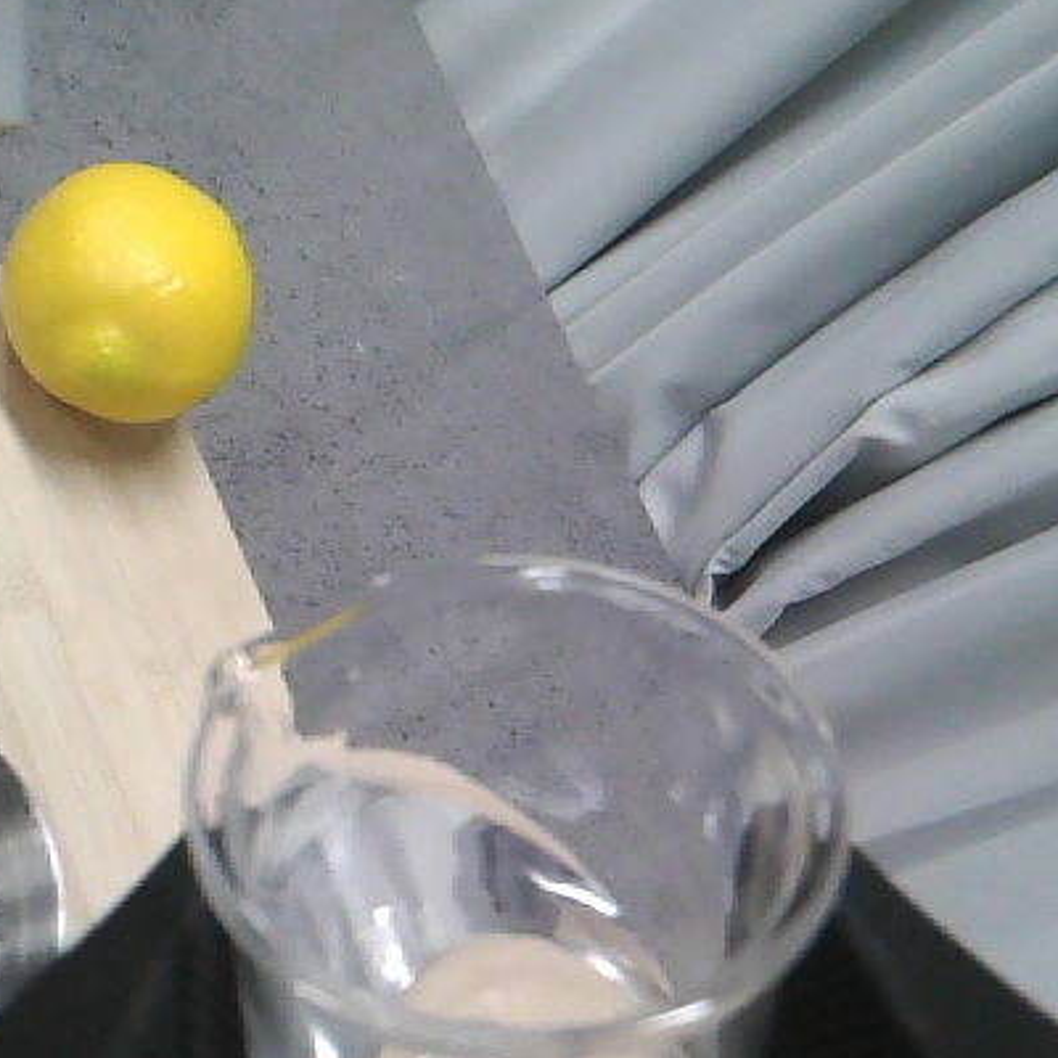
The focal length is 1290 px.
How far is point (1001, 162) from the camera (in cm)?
59.0
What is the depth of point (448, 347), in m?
0.608
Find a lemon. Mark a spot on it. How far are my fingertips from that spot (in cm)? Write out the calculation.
Where the fingertips would meet: pixel (527, 903), depth ~ 11.7 cm
Lemon: pixel (125, 286), depth ~ 32.6 cm
Forward = object depth - fingertip depth = 32.6 - 11.7 = 20.9 cm
Right of the fingertips ~ -9.9 cm
Down from the fingertips ~ -9.8 cm
Straight-line distance = sqrt(forward**2 + right**2 + down**2) = sqrt(20.9**2 + (-9.9)**2 + (-9.8)**2) = 25.1 cm
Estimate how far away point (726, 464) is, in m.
0.671
